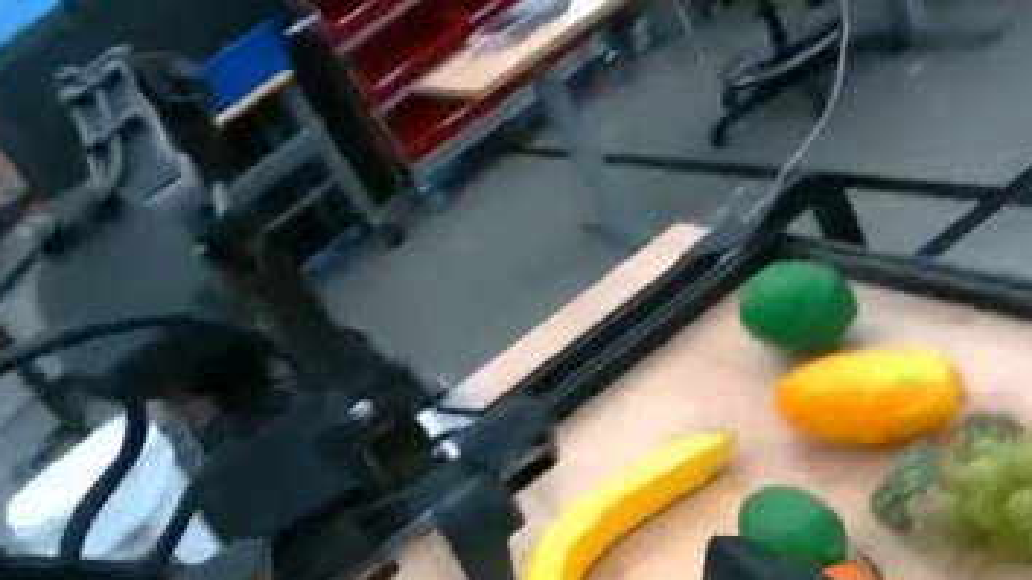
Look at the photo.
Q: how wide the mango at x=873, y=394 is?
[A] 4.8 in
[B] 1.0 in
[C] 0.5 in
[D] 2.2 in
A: D
